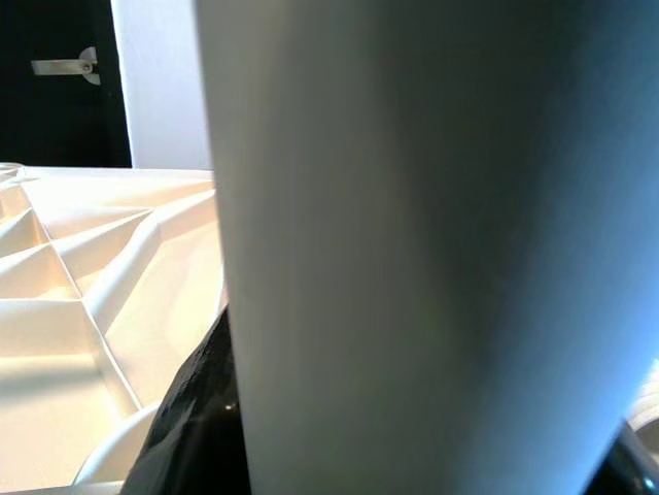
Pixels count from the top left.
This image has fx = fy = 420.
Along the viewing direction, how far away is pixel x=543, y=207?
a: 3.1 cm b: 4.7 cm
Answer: b
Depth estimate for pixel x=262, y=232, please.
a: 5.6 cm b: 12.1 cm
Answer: a
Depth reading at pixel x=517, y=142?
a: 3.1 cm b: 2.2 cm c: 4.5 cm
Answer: c
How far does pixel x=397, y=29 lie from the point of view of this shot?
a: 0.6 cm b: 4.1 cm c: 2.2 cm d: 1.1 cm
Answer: b
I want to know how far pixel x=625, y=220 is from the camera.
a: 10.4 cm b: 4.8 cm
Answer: b
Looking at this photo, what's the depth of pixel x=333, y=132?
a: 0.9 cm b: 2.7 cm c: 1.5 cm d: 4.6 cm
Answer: d
